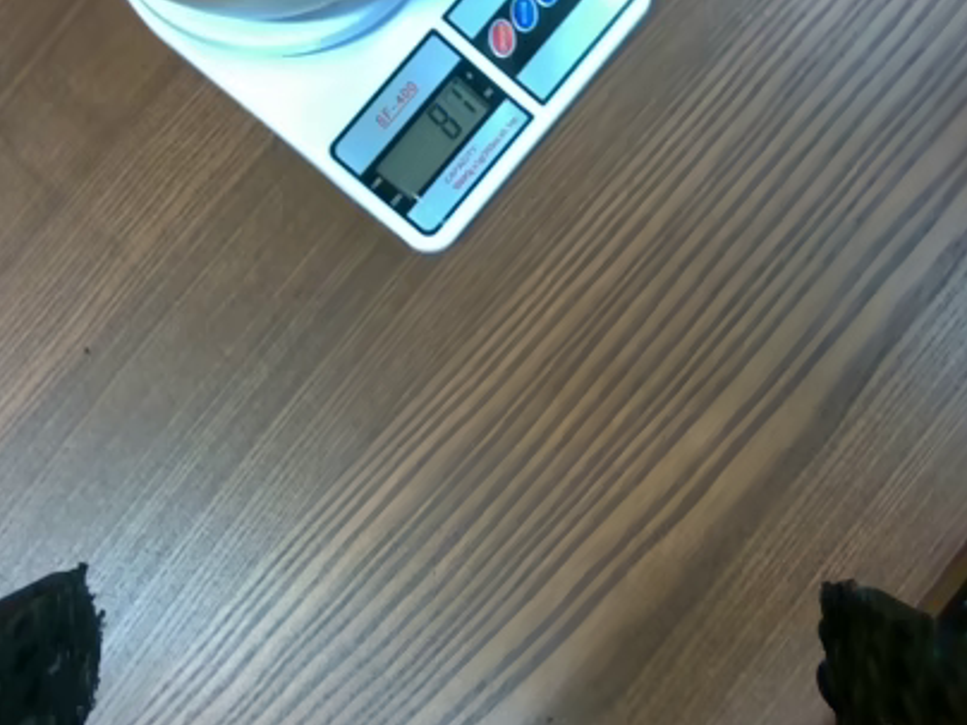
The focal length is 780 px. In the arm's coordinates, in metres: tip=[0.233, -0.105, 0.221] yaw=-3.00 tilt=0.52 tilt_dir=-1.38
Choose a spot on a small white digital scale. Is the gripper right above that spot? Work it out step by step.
Small white digital scale: at (412, 82)
Going straight down, the gripper lands at: (489, 461)
Error right in the image ~ -0.032 m
Error up in the image ~ 0.155 m
Image right, in the arm's axes = (cos(yaw), sin(yaw)) = (cos(-3.00), sin(-3.00)) = (-0.990, -0.141)
Image up, in the arm's axes = (-sin(yaw), cos(yaw)) = (0.141, -0.990)
Move = error right * image right + error up * image up = -0.032 * (-0.990, -0.141) + 0.155 * (0.141, -0.990) = (0.054, -0.149) m
New position = tip + move = (0.233, -0.105) + (0.054, -0.149) = (0.287, -0.254) m
Length of the move = sqrt(0.054**2 + (-0.149)**2) = 0.158 m
Lined up (within 0.02 m)? 0.158 >= 0.02, so no
